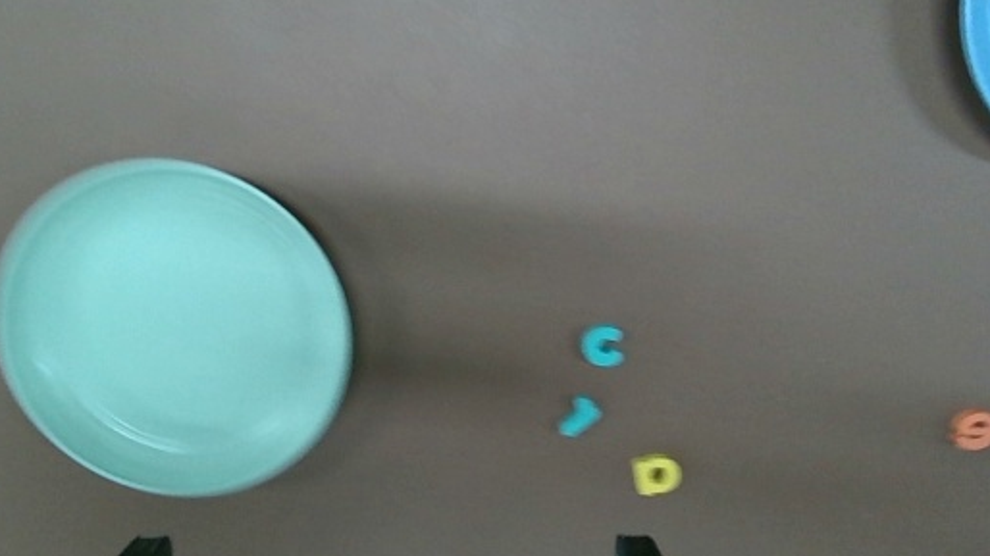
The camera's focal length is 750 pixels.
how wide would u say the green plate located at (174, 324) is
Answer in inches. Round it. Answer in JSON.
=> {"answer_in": 8}
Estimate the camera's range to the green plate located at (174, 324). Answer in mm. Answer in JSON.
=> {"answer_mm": 440}
